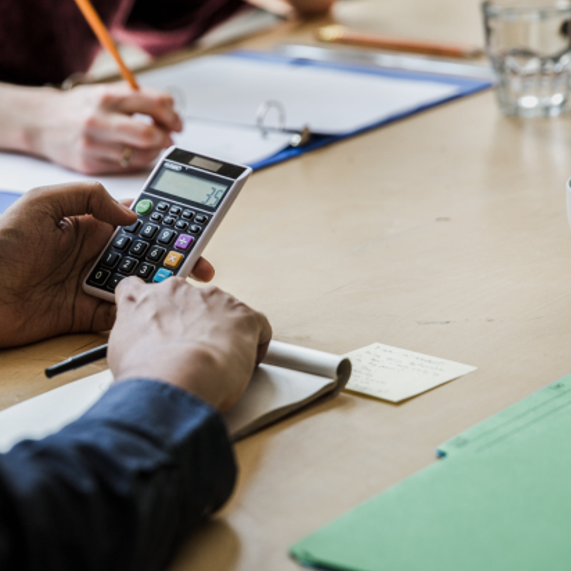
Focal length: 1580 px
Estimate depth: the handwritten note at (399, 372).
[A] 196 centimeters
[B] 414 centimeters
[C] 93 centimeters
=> [C]
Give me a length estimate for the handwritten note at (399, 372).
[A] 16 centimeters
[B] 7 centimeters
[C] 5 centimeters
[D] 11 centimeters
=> [B]
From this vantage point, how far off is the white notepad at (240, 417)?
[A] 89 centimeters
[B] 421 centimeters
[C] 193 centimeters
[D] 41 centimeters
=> [A]
